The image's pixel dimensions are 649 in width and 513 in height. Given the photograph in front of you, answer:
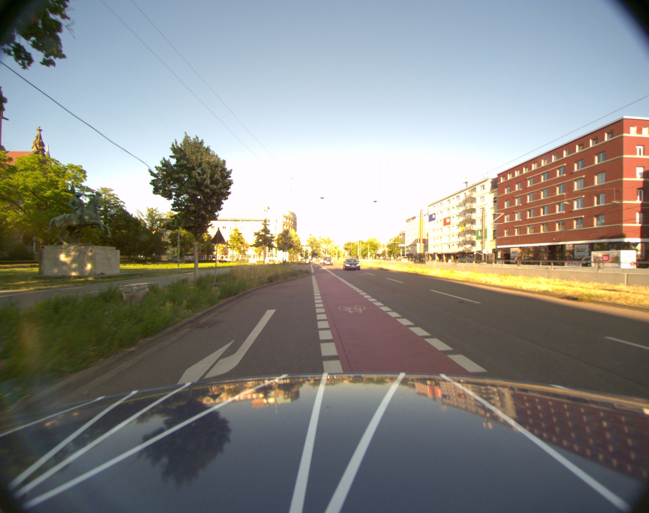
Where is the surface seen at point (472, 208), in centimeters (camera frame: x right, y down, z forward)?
(3847, -1337, 5978)

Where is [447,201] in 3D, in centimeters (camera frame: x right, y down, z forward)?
(3832, -1825, 7173)

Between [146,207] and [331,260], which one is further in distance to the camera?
[146,207]

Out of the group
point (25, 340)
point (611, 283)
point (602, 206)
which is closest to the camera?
point (25, 340)

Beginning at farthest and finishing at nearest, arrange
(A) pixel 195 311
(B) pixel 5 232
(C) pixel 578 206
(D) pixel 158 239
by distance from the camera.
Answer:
(D) pixel 158 239 > (C) pixel 578 206 > (B) pixel 5 232 > (A) pixel 195 311

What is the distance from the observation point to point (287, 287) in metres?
12.8

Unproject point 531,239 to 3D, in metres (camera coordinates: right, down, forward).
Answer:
(39.61, -3.74, 43.92)

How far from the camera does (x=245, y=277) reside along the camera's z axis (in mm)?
14306

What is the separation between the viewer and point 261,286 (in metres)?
12.1

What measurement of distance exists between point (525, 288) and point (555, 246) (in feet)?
152

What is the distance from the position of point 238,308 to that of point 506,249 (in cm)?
5947

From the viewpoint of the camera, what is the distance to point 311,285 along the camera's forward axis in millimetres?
13528

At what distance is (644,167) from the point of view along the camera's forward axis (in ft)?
103

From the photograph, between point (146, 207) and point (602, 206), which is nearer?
point (602, 206)

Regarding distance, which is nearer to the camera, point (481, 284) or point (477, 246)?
point (481, 284)

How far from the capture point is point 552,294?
8246 mm

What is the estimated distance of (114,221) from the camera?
1743 inches

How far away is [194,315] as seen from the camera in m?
6.18

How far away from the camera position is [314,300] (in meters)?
8.76

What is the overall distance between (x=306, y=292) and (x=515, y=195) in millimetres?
56264

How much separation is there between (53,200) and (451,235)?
3390 inches

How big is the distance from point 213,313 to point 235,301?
1.85 metres

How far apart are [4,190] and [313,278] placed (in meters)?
44.8
